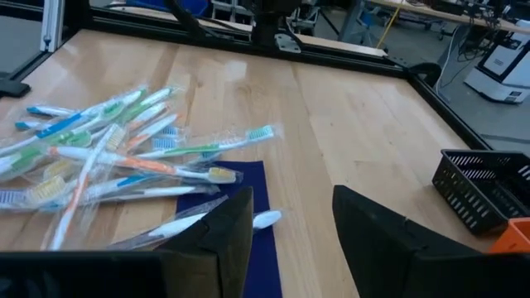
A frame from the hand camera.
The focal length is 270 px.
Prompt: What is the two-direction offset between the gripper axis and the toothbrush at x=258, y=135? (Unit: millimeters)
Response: 20 millimeters to the left / 40 millimeters down

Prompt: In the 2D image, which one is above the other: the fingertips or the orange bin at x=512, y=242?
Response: the fingertips

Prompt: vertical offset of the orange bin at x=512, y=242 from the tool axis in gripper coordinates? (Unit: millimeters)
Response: 128 millimeters down

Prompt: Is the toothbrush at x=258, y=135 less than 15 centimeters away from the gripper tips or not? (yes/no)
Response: no

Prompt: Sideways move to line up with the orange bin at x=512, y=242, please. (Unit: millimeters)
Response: 240 millimeters to the right

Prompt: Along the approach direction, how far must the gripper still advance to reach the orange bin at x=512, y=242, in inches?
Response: 5.0 inches

